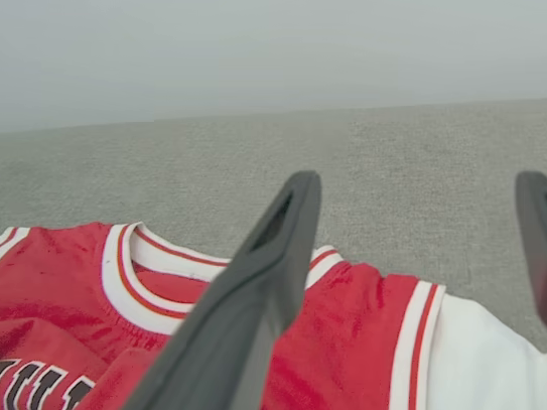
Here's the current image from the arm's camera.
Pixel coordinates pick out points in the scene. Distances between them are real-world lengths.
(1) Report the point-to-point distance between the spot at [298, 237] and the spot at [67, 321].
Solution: 25 centimetres
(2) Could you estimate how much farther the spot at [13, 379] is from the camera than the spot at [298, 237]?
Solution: 18 centimetres
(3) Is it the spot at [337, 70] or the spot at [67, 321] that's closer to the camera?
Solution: The spot at [67, 321]
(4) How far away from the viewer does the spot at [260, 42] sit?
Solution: 63 centimetres
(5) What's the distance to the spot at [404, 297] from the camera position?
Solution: 26 centimetres
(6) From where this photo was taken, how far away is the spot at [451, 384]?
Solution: 23 centimetres
